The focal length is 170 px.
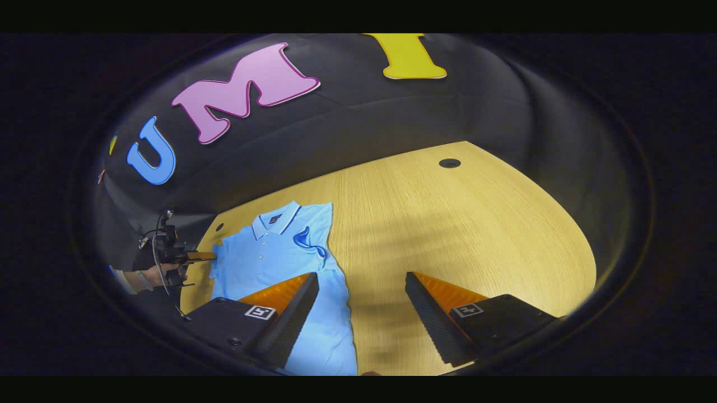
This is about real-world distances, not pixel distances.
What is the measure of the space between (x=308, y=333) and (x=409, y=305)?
0.540ft

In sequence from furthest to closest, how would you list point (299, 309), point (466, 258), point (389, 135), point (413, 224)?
point (389, 135) → point (413, 224) → point (466, 258) → point (299, 309)

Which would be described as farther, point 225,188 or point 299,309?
point 225,188

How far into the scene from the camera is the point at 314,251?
31.7 cm

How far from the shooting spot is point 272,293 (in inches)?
3.81

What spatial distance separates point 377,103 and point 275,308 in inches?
18.91

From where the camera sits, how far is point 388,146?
0.488m

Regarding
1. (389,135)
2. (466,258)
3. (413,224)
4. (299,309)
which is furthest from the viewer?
(389,135)

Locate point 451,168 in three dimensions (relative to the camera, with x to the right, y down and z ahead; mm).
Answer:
(245, -141, 383)

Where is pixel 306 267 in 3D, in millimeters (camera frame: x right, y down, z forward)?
(-99, 112, 293)

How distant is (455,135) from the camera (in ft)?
1.496

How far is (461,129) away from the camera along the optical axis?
426mm

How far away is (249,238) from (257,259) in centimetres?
11.5

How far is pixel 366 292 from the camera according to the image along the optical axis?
9.13 inches

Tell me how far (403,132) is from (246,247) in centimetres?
59.8

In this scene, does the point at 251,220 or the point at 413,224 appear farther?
the point at 251,220

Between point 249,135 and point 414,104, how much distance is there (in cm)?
46.6

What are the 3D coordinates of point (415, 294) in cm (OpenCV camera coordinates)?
(4.5, 7.2, 11.4)

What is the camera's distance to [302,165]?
502 millimetres

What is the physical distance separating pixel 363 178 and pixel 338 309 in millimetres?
371

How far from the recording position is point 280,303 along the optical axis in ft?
0.277

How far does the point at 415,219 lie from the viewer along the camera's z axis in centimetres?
30.7
